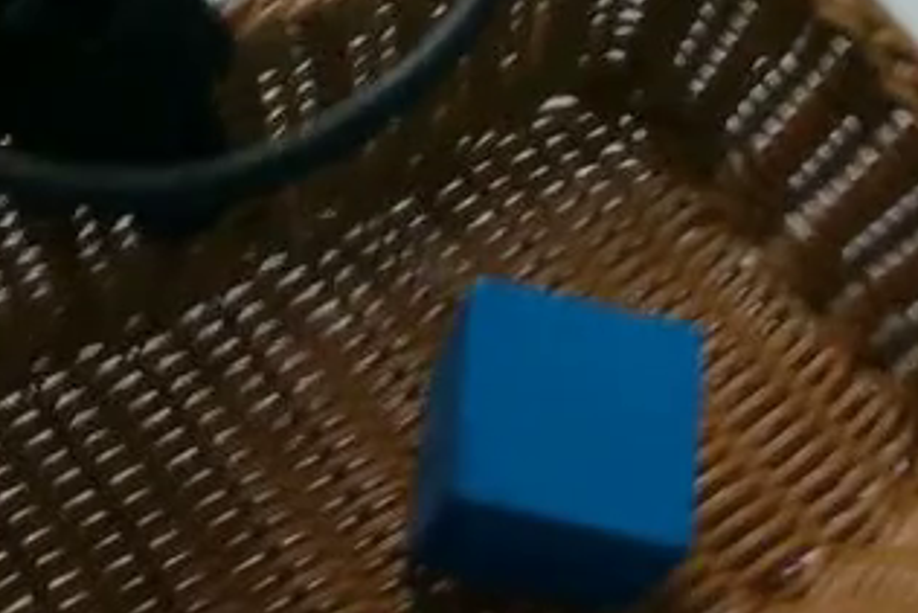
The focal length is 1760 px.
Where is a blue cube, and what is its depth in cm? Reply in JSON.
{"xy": [562, 428], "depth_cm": 35.3}
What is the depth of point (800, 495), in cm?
42.9
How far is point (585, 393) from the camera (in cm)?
35.7
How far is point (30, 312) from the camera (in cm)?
43.5
